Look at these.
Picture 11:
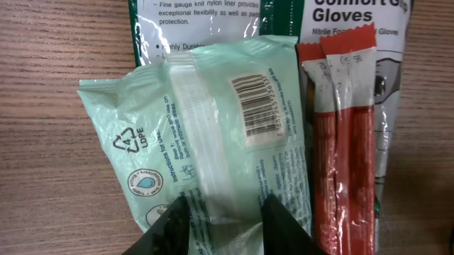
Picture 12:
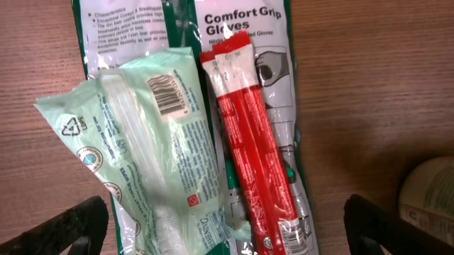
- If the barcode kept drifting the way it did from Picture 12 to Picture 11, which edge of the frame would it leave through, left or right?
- right
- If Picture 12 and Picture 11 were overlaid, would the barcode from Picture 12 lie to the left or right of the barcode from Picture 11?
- left
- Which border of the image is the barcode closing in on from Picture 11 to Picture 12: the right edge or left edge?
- left edge
